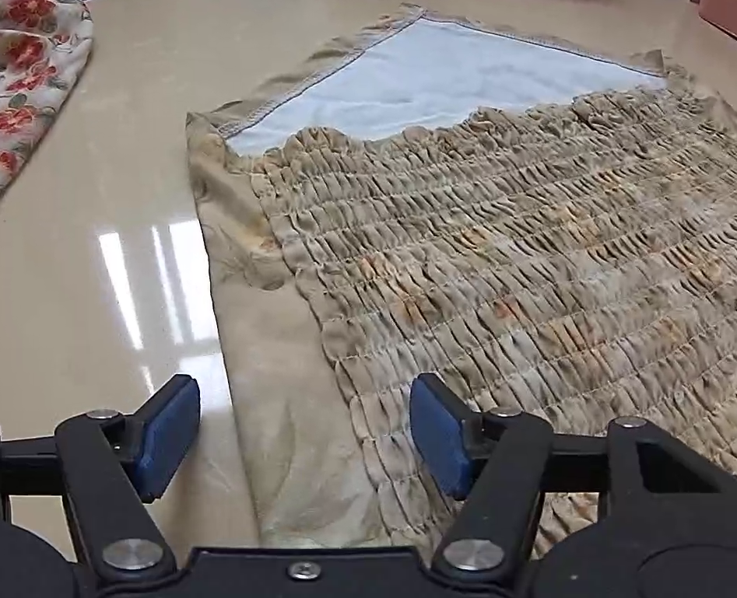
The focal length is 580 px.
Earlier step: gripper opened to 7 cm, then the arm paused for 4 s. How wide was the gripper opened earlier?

7 cm

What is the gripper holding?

Nothing, its jaws are open

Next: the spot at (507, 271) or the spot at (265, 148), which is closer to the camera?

The spot at (507, 271).

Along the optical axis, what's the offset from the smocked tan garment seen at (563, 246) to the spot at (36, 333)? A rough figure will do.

-2 inches.

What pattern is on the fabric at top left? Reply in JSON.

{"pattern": "floral"}

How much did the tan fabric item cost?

Can't tell from the photo

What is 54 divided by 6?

9

